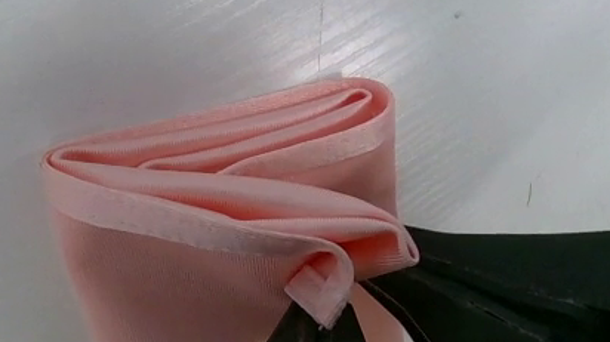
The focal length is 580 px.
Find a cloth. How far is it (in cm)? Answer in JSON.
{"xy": [199, 221], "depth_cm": 12.0}
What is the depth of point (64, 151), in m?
0.120
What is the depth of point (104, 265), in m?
0.130
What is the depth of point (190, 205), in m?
0.127
